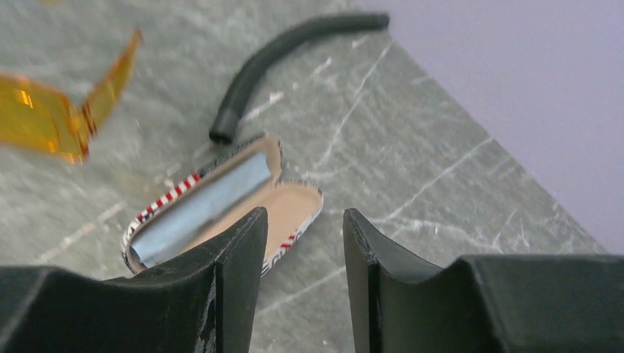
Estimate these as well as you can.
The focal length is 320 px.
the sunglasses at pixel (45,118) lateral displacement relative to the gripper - 12.2 cm left
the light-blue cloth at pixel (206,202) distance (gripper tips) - 14.8 cm
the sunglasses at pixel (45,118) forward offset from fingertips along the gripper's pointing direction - 3.3 cm
